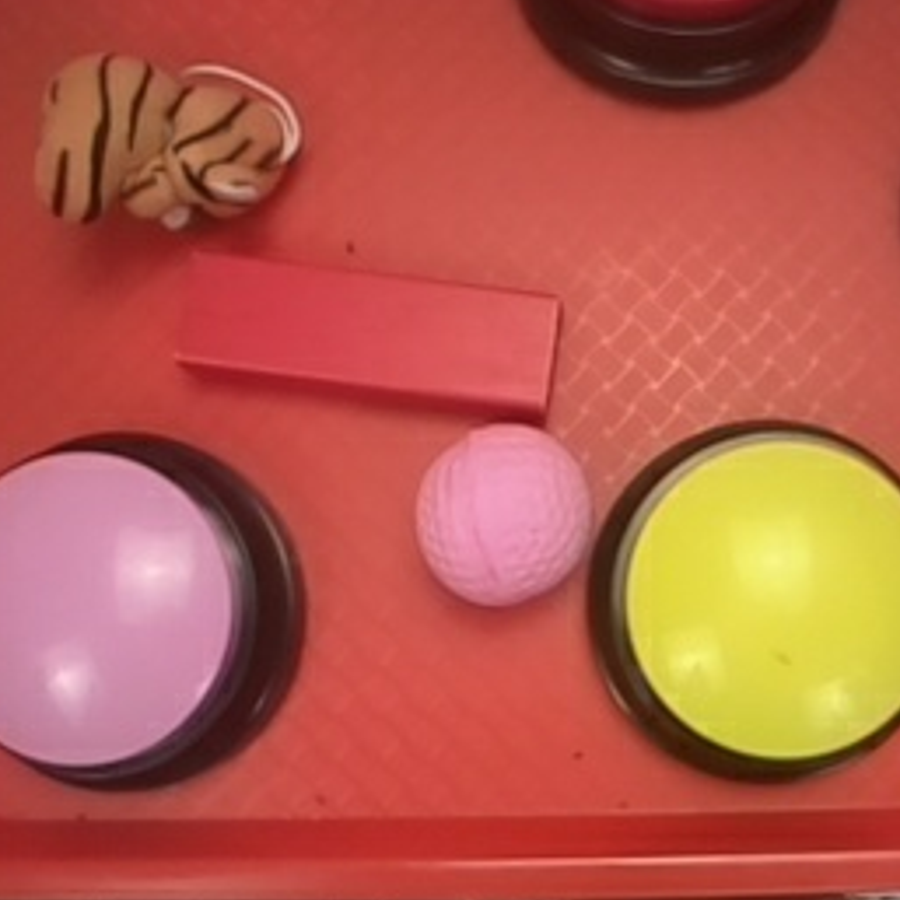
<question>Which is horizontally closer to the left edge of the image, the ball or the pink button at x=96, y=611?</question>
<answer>The pink button</answer>
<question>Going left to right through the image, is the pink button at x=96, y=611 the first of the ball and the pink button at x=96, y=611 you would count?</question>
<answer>Yes</answer>
